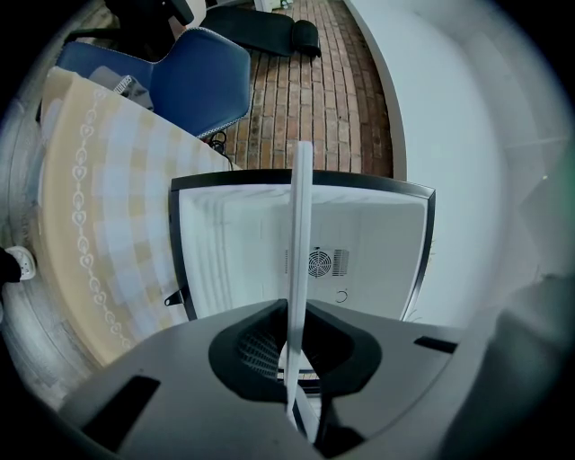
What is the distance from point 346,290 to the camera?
422mm

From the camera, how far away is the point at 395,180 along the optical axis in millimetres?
169

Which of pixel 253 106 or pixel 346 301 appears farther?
pixel 253 106

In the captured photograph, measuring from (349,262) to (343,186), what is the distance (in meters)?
0.311

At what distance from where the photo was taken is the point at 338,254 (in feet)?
1.337

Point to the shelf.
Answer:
(296, 252)

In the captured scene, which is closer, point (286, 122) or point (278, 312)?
point (278, 312)

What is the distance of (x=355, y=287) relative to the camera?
1.367 feet

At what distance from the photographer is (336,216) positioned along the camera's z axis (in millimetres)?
393

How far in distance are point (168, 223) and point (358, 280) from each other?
1.762 feet

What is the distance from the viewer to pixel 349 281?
417 mm

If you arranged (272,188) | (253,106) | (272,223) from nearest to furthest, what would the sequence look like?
(272,188) → (272,223) → (253,106)

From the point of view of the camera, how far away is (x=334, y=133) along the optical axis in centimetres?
55.0

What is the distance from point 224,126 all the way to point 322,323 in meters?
0.545

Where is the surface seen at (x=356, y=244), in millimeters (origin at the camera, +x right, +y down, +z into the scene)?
(211, 45, 400)

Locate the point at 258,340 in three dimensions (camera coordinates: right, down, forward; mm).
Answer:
(-19, 67, 69)

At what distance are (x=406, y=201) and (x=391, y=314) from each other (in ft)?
0.780

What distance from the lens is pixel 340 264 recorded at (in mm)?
411
